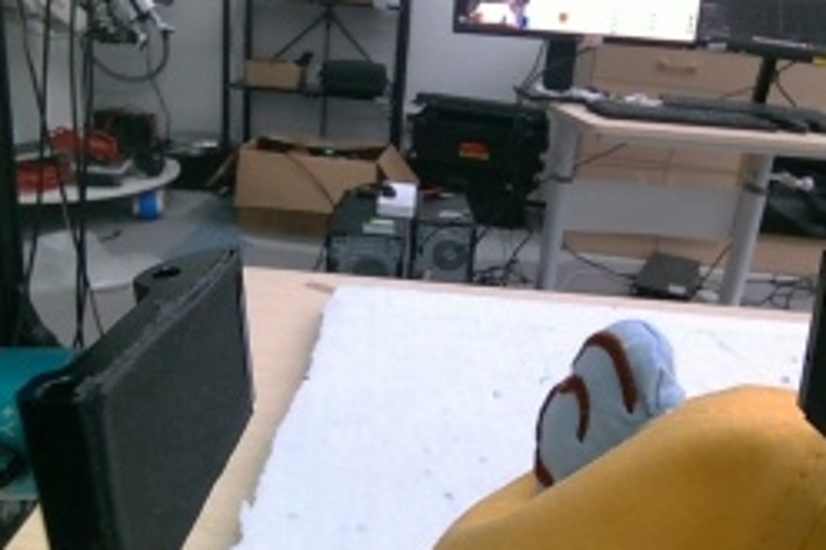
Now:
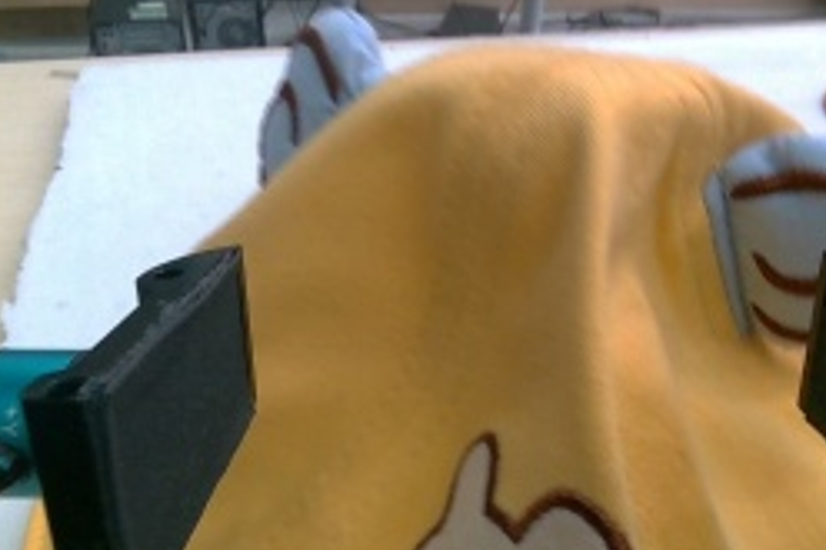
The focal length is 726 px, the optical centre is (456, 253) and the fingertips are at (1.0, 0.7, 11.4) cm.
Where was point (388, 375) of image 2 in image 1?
out of view
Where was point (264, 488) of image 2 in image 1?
out of view
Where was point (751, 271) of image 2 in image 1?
out of view
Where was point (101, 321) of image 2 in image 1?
[324, 544]
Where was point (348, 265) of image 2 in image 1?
out of view
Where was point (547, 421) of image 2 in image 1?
out of view
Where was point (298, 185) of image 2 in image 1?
[594, 492]
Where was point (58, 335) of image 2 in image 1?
[284, 547]
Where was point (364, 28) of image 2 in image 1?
[664, 345]
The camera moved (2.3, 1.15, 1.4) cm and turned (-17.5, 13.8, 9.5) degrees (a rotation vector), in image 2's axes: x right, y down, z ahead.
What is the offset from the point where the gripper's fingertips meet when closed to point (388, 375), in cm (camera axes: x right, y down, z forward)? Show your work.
In image 1: out of view, so can't triangulate
Depth by eye ~ 12.6 cm
Right of the camera = (x - centre x) * depth / focal length = (388 - 456) * 12.6 / 726 = -1.2 cm
Down from the camera = (y - centre y) * depth / focal length = (375 - 253) * 12.6 / 726 = 2.1 cm
From the fingertips = (right, down, depth) - fingertips = (-1.2, 2.1, 12.6) - (1.0, 0.7, 11.4) = (-2.2, 1.4, 1.2) cm
Between the fingers? maybe
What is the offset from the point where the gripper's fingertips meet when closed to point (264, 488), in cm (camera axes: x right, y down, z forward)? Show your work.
In image 1: out of view, so can't triangulate
Depth by eye ~ 13.6 cm
Right of the camera = (x - centre x) * depth / focal length = (264 - 456) * 13.6 / 726 = -3.6 cm
Down from the camera = (y - centre y) * depth / focal length = (488 - 253) * 13.6 / 726 = 4.4 cm
From the fingertips = (right, down, depth) - fingertips = (-3.6, 4.4, 13.6) - (1.0, 0.7, 11.4) = (-4.6, 3.7, 2.2) cm
Between the fingers? no
